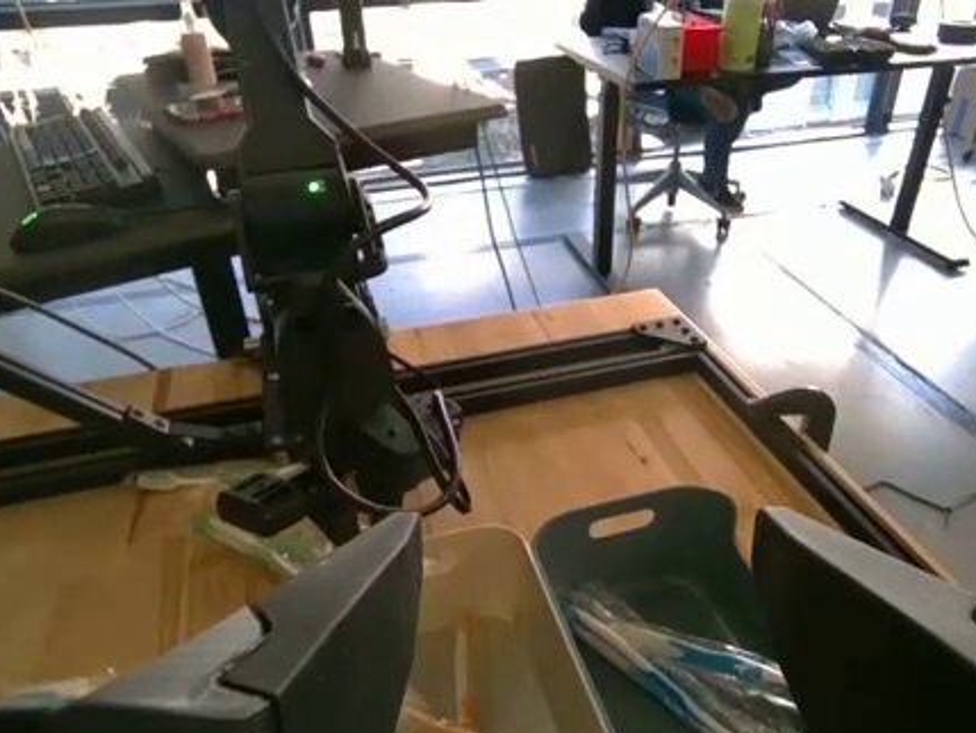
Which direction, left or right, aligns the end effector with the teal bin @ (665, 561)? Right
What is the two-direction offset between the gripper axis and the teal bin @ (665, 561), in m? Right 0.083 m and down 0.226 m
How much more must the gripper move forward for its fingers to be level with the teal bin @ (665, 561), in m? 0.351 m
